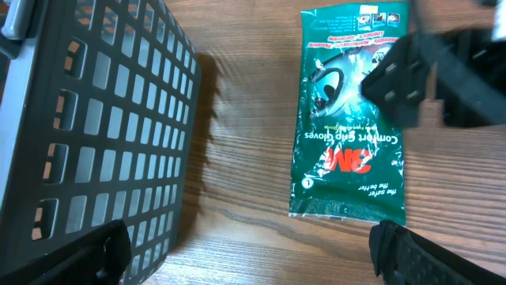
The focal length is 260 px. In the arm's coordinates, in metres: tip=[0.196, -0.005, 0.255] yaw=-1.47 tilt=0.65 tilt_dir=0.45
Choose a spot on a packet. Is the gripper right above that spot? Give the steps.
Packet: at (349, 154)
Spot straight below the gripper: (300, 196)
Gap right in the picture ≈ 0.063 m
Gap up in the picture ≈ 0.054 m
Picture right, in the arm's axes = (cos(yaw), sin(yaw)) = (cos(-1.47), sin(-1.47)) = (0.101, -0.995)
Picture up, in the arm's axes = (-sin(yaw), cos(yaw)) = (0.995, 0.101)
Move = gap right × picture right + gap up × picture up = 0.063 × (0.101, -0.995) + 0.054 × (0.995, 0.101) = (0.060, -0.057) m
Goal = tip + move = (0.196, -0.005) + (0.060, -0.057) = (0.256, -0.062) m
Length of the move = √(0.060² + (-0.057)²) = 0.083 m
Lined up (within 0.02 m)? 0.083 ≥ 0.02, so no
